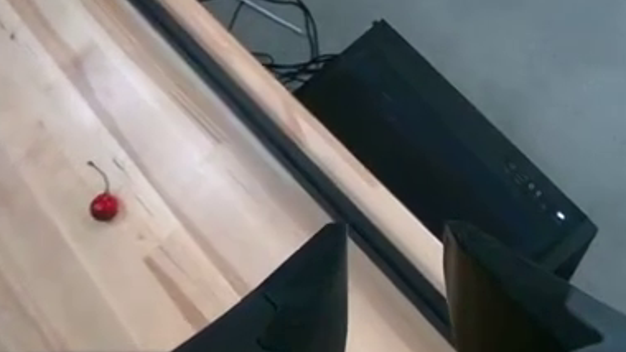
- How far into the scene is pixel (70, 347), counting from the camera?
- 45.8 centimetres
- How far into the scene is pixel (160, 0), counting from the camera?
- 51.7 centimetres
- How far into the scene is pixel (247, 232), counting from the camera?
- 44.1 centimetres
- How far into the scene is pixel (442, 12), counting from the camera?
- 139.9 centimetres
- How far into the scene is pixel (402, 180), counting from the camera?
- 78.4 centimetres
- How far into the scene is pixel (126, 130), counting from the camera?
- 49.7 centimetres
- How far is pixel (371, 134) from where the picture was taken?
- 81.5 centimetres
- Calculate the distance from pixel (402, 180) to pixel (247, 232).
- 39.2 centimetres
